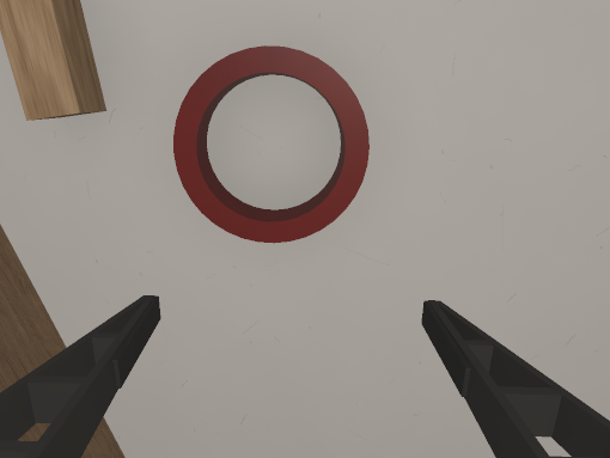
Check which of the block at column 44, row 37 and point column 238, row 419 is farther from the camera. Point column 238, row 419, by depth.
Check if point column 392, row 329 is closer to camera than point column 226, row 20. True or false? False.
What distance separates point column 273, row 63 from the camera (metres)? It's 0.189 meters away.
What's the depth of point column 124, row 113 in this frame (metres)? Close to 0.218 meters.
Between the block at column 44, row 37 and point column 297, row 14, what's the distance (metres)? ~0.124 meters
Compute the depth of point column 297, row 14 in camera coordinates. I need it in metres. Estimated at 0.204 meters.
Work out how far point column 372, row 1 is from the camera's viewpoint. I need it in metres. I'd estimate 0.203 meters.
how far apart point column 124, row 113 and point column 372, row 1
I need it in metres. Estimated: 0.146 meters.
